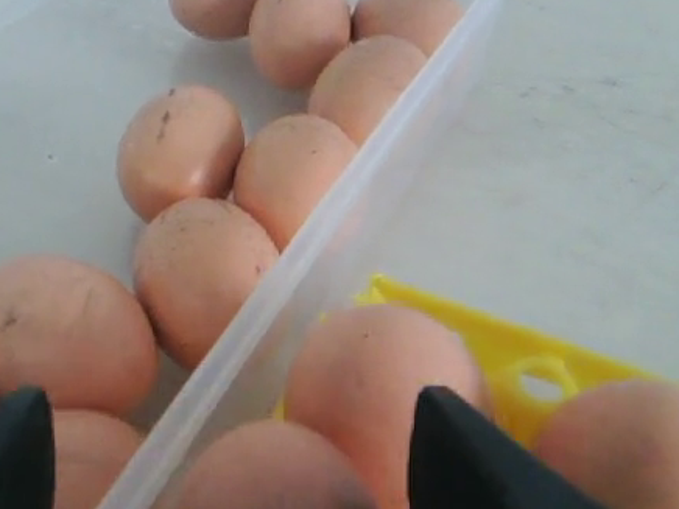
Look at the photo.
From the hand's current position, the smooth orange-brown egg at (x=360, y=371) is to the right.
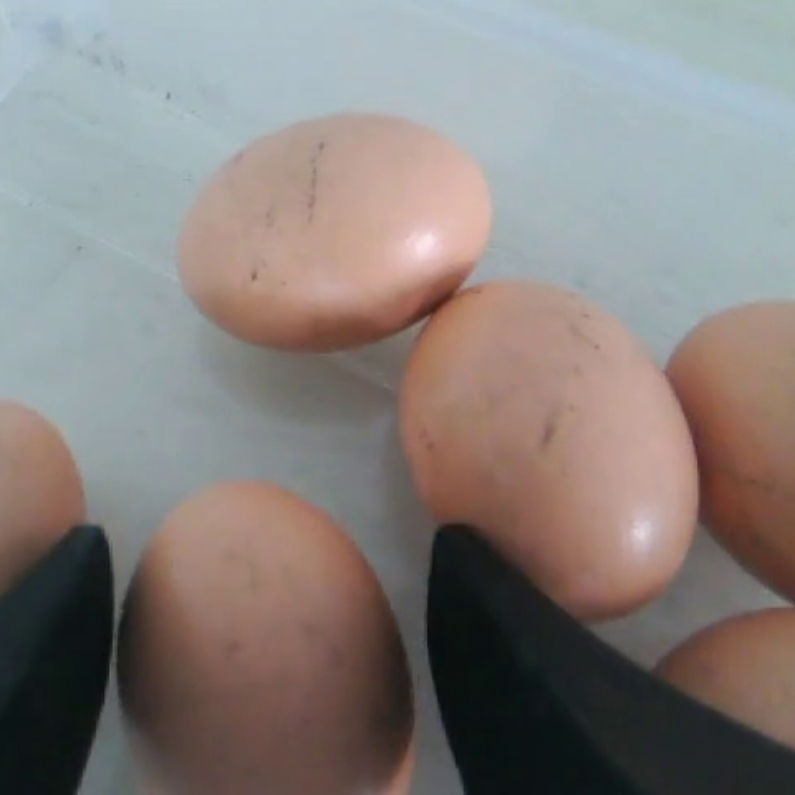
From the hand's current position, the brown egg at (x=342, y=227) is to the right.
